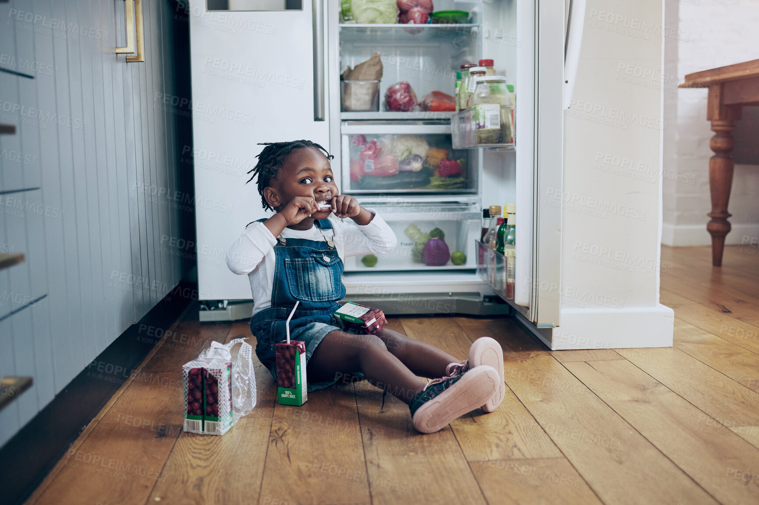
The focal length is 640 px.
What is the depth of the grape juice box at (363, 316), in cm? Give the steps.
Opposite edges: (333, 313), (384, 326)
True size ≈ 12.9 cm
Size in the image = √((384 - 333)² + (326 - 313)²) = 53 px
Depth = focal length × true size / size in the image = 640 × 12.9 / 53 = 155.8 cm
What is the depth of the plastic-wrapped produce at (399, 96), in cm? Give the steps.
Opposite edges: (385, 96), (416, 96)
True size ≈ 12.5 cm
Size in the image = 416 - 385 = 31 px
Depth = focal length × true size / size in the image = 640 × 12.5 / 31 = 258.1 cm
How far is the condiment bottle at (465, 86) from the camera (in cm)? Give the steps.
Opposite edges: (468, 63), (458, 110)
True size ≈ 16.3 cm
Size in the image = √((468 - 458)² + (110 - 63)²) = 48 px
Depth = focal length × true size / size in the image = 640 × 16.3 / 48 = 217.3 cm
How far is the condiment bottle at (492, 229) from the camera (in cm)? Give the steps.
Opposite edges: (494, 205), (487, 245)
True size ≈ 14.2 cm
Size in the image = √((494 - 487)² + (245 - 205)²) = 41 px
Depth = focal length × true size / size in the image = 640 × 14.2 / 41 = 221.7 cm
